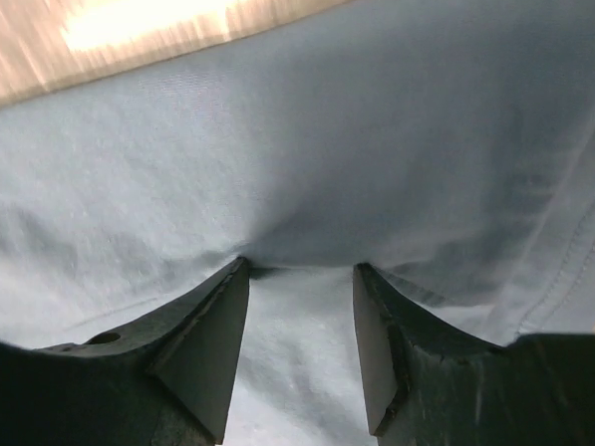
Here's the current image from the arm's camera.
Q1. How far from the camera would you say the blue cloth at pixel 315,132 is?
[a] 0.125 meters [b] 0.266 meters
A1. a

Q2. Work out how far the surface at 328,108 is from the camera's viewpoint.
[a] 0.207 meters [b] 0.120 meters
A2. b

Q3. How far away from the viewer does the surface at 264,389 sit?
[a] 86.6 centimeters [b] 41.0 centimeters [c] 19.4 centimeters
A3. c

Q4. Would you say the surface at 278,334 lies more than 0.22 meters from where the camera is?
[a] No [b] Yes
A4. a

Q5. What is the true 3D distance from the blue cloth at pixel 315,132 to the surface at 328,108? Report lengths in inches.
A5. 0.4 inches

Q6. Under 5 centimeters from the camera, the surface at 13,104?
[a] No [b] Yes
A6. a

